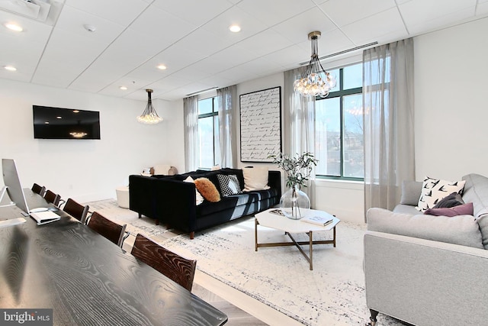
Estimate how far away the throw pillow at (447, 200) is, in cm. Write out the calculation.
Edges: (433, 208), (462, 199)
Physical size ≈ 27.8 cm
Size in pixels = sqrt((462 - 433)^2 + (208 - 199)^2) = 30 px
Focal length ≈ 240 px
Distance from the camera = focal length * physical size / size in pixels = 240 * 27.8 / 30 = 222.4 cm
